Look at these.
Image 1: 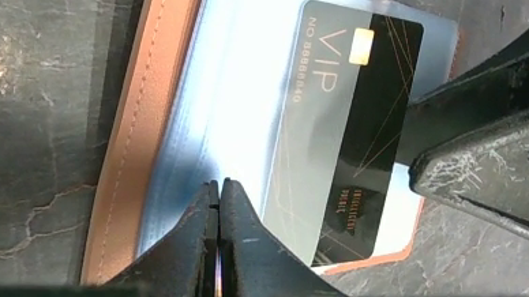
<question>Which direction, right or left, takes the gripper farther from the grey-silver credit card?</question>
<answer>left</answer>
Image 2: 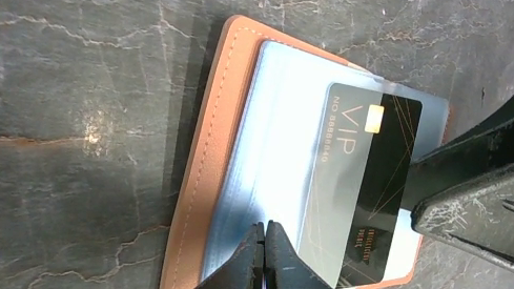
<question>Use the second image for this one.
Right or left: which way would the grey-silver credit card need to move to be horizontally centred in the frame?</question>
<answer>left</answer>
